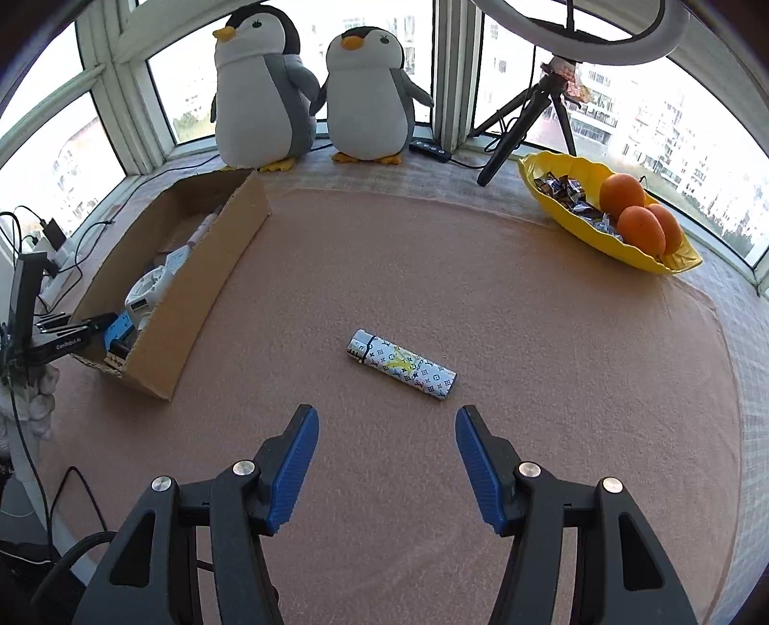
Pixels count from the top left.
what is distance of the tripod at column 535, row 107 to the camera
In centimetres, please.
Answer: 25.6 cm
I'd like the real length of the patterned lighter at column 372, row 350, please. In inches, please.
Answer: 3.2 in
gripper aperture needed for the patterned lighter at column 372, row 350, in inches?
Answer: 0.9 in
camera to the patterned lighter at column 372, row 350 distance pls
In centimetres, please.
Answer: 22.1 cm
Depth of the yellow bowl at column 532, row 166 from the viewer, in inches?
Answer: 12.4 in
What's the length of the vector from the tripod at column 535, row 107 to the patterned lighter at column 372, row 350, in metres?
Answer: 0.358 m
